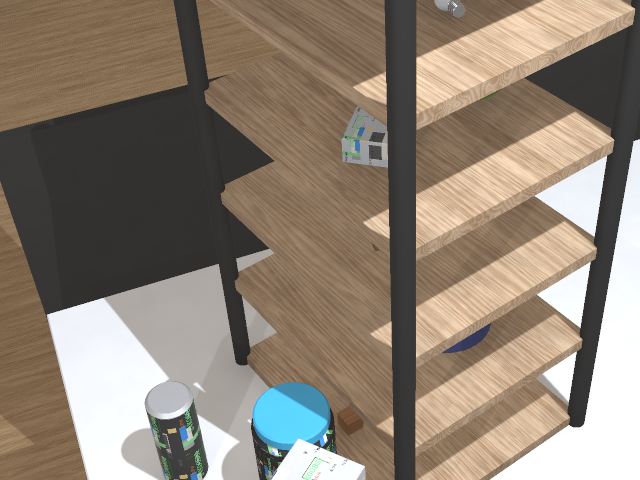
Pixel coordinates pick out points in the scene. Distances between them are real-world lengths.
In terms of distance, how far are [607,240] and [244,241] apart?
777 millimetres

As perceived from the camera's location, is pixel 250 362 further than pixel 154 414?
Yes

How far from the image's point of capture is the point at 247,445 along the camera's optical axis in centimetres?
122.7

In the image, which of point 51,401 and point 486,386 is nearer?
point 486,386

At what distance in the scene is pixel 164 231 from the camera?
1.61 meters

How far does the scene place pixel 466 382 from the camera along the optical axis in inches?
42.78

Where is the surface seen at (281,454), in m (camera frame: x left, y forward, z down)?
(0.040, 1.056, 0.221)

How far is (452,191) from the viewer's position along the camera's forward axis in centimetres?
90.2

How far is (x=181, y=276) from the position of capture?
1.46 metres

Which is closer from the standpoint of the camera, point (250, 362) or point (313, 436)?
point (313, 436)

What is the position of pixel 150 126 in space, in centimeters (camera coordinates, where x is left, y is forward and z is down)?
(24.5, 148.0, -16.4)

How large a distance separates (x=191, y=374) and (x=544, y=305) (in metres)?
0.46

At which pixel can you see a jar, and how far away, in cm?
[290,422], 106.3 cm

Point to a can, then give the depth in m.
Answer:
(176, 431), 1.115 m

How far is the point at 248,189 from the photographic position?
1.14 m

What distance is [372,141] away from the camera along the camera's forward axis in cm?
91.9

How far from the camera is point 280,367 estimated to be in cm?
129.7

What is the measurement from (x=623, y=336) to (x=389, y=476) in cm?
37.8

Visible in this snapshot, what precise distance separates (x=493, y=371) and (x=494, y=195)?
272 mm
